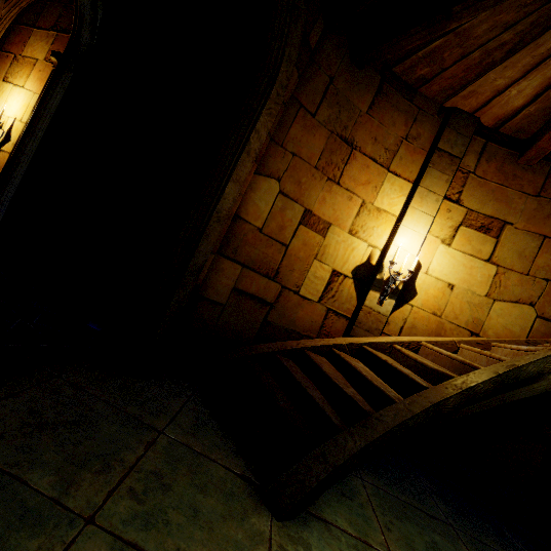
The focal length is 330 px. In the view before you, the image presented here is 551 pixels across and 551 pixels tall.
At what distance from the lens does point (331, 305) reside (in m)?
5.67

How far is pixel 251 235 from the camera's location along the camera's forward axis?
4.88 metres

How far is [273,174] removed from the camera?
4820mm

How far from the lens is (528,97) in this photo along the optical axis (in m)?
4.88

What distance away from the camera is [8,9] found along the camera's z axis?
6.56 metres

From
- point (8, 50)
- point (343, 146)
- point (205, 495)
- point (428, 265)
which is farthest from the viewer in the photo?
point (8, 50)

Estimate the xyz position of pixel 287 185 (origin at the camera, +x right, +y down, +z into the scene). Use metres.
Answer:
(0.18, -1.40, 5.00)

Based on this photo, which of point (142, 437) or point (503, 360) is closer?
point (142, 437)

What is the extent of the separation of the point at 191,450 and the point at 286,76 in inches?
175

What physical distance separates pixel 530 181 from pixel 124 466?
6.98 m

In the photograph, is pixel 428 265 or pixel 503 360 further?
pixel 428 265

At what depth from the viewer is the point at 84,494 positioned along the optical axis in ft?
6.68

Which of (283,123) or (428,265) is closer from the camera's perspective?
(283,123)

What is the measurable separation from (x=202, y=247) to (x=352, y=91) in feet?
11.5

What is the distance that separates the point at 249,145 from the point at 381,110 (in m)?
2.72

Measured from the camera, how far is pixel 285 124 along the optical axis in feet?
15.5

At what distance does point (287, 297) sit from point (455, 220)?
3.19m

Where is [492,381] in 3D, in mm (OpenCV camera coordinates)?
(1957, 948, 3127)

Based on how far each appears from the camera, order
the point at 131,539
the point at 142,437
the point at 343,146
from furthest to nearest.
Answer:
the point at 343,146, the point at 142,437, the point at 131,539

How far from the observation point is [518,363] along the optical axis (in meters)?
3.16

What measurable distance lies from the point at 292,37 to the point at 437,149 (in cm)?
313

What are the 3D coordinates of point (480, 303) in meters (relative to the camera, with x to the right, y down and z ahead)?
(3.39, 0.44, 5.65)

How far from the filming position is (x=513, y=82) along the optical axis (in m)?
4.73
